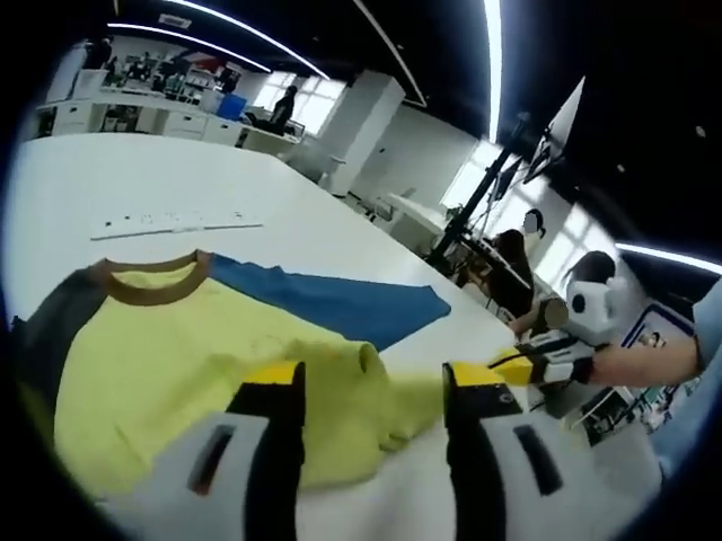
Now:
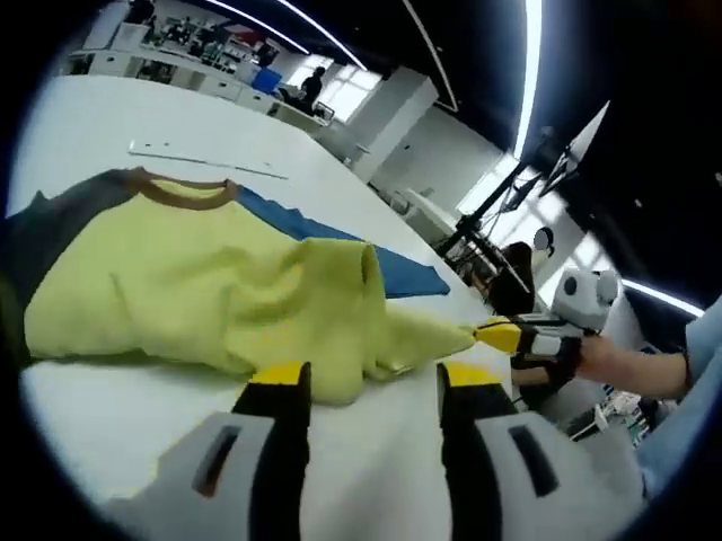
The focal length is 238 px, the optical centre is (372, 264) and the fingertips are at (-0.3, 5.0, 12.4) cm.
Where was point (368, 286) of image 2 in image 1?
[368, 374]
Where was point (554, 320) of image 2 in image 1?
[563, 339]
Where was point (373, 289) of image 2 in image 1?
[374, 374]
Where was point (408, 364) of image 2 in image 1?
[421, 426]
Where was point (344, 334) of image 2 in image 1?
[355, 420]
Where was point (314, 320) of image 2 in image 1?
[323, 418]
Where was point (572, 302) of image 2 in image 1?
[581, 321]
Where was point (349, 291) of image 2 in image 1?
[350, 380]
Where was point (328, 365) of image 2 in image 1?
[345, 450]
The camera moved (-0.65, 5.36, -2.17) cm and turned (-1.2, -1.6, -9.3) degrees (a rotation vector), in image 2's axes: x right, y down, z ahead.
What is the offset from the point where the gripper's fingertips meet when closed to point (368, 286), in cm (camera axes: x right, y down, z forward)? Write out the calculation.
Same point in image 1: (368, 374)
Lens distortion: too large to triangulate
Depth ≈ 16.3 cm
Right of the camera = (x − centre x) × depth / focal length = (368 − 372) × 16.3 / 238 = -0.3 cm
Down from the camera = (y − centre y) × depth / focal length = (286 − 264) × 16.3 / 238 = 1.5 cm
From the fingertips = (right, down, depth) − fingertips = (-0.3, 1.5, 16.3) − (-0.3, 5.0, 12.4) = (0.0, -3.5, 3.9) cm
Between the fingers? no
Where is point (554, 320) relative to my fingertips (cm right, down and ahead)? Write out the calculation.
Same point in image 1: (563, 339)
Lens distortion: too large to triangulate
Depth ≈ 22.8 cm
Right of the camera ≈ 22.9 cm
Down from the camera ≈ 7.0 cm
From the fingertips = (right, down, depth) − fingertips = (22.9, 7.0, 22.8) − (-0.3, 5.0, 12.4) = (23.2, 2.0, 10.4) cm
Between the fingers? no
